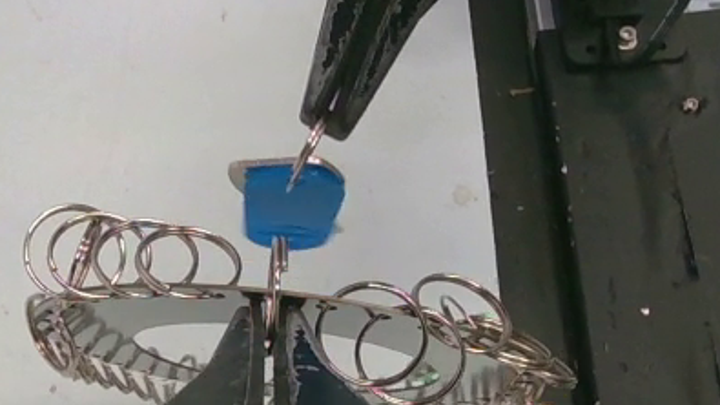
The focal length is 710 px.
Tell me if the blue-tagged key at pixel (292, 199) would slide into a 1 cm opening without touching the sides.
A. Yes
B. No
B
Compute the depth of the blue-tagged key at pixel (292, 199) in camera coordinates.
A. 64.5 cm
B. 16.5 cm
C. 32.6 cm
B
